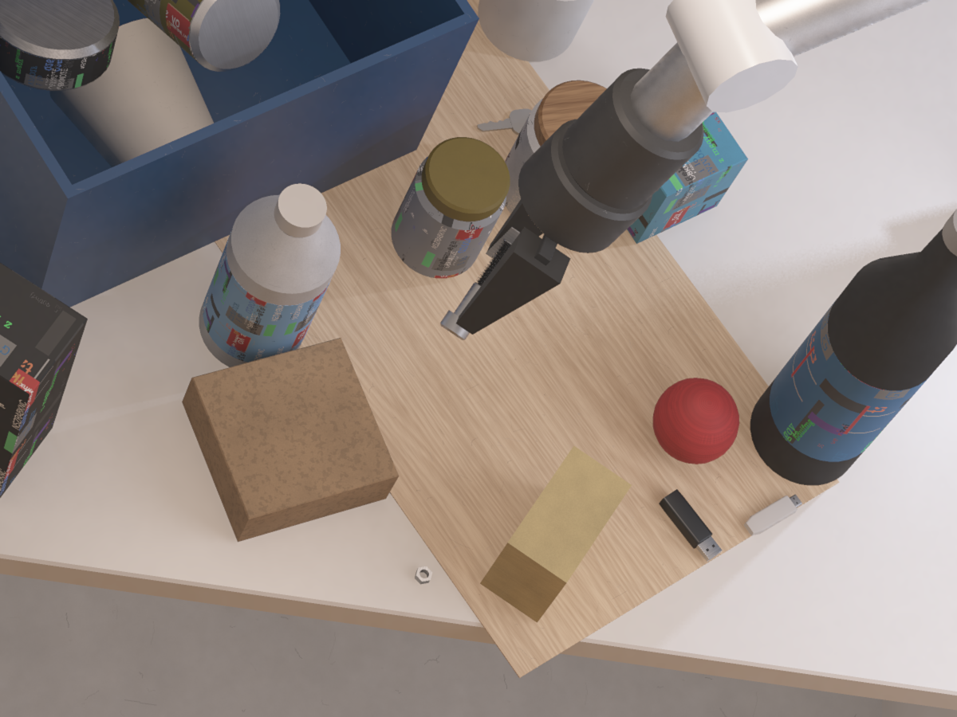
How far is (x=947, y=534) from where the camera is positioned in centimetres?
212.3

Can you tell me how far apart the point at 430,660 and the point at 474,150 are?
2.379 feet

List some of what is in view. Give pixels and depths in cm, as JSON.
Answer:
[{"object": "bottle", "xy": [270, 277], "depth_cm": 193.8}, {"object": "ball", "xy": [695, 421], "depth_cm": 204.9}]

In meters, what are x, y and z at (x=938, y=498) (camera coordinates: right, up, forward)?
(0.309, -0.094, 2.133)

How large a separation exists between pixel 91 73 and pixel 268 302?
0.597 ft

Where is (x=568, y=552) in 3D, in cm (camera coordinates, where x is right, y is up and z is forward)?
(5.6, -12.0, 196.7)

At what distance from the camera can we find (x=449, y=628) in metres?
2.014

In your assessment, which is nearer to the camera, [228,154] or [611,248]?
[228,154]

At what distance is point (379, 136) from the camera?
82.01 inches

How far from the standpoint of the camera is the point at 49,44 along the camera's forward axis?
195.0 cm

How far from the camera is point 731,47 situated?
5.631ft

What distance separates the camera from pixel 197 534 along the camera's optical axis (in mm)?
1986

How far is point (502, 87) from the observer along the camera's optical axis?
2187mm

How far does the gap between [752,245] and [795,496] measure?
0.624ft

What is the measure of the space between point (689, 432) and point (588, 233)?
0.853ft

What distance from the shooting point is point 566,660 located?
268.9cm

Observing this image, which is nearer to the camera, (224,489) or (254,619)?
(224,489)

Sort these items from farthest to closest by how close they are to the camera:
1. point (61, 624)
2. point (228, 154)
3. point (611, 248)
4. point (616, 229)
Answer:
point (61, 624), point (611, 248), point (228, 154), point (616, 229)
